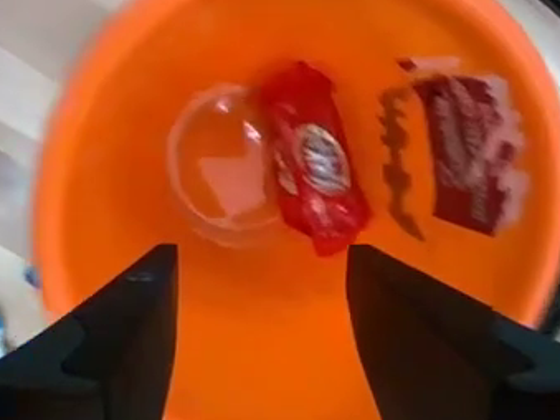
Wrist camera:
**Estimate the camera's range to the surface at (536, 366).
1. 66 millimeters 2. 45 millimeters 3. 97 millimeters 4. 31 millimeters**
1. 66 millimeters

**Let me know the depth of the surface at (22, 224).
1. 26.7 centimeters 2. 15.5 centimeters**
1. 26.7 centimeters

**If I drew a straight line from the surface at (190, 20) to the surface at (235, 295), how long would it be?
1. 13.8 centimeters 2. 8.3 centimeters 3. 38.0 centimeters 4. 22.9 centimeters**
1. 13.8 centimeters

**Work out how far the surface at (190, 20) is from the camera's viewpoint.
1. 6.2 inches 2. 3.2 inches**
1. 6.2 inches

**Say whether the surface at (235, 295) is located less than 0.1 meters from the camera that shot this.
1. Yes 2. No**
2. No

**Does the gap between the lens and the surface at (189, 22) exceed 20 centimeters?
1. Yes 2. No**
2. No

